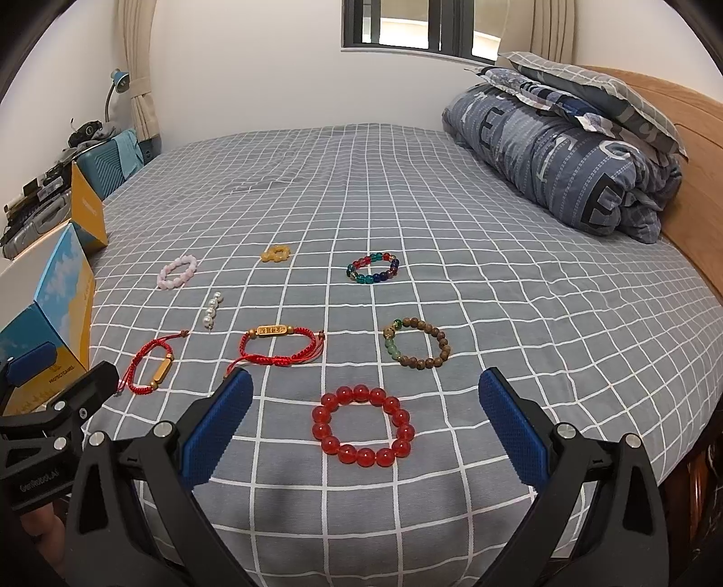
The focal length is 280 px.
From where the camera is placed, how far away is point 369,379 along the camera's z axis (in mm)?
227

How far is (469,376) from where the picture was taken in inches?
9.05

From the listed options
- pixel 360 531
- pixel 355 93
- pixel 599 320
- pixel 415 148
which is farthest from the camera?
pixel 355 93

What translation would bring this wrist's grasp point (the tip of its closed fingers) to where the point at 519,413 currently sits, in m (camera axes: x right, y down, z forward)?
(0.049, 0.003, -0.053)

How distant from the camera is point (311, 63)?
2.830 ft

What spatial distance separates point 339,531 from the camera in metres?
0.13

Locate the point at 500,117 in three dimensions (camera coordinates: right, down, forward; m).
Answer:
(0.401, -0.545, 0.660)

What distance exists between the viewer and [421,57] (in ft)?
2.81

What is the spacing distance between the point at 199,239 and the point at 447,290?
40.3cm

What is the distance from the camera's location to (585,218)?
0.46 m

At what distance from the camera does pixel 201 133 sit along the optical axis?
3.270 ft

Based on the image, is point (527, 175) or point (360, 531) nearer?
point (360, 531)

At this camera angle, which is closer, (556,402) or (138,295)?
(556,402)

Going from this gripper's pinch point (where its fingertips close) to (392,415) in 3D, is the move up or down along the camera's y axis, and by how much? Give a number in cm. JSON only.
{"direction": "down", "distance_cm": 5.7}

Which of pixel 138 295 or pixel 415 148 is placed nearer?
pixel 138 295

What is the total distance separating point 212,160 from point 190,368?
0.95m

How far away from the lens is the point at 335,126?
1060 mm

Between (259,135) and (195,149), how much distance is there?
308mm

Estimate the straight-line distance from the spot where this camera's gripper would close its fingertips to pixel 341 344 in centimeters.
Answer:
12.7

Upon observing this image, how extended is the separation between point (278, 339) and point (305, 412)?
0.08m

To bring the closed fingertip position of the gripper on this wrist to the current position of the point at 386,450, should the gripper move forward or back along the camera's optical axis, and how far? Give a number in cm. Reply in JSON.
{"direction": "forward", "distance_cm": 4.5}

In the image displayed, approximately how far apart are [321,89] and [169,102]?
0.79 m

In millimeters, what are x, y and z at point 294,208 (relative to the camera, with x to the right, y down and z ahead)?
(-145, -166, 509)

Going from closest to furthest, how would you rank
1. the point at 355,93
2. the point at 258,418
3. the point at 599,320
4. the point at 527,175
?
the point at 258,418
the point at 599,320
the point at 527,175
the point at 355,93

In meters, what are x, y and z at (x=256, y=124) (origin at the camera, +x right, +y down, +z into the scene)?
(-0.512, -0.771, 1.017)

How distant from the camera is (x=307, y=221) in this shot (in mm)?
460

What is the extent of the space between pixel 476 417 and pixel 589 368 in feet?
0.52
